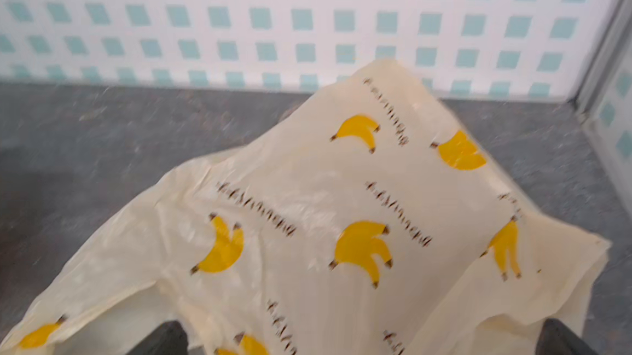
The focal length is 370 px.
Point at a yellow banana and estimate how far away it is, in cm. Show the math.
Position in the image: (360, 245)
Opposite edges: (338, 238), (392, 261)
Span in pixels = √((392 − 338)² + (261 − 238)²) = 59 px
Actual span ≈ 5.2 cm
Distance = focal length × actual span ÷ span in pixels = 370 × 5.2 ÷ 59 = 32.6 cm
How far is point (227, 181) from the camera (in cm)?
32.7
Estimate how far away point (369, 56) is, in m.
0.552
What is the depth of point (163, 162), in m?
0.452
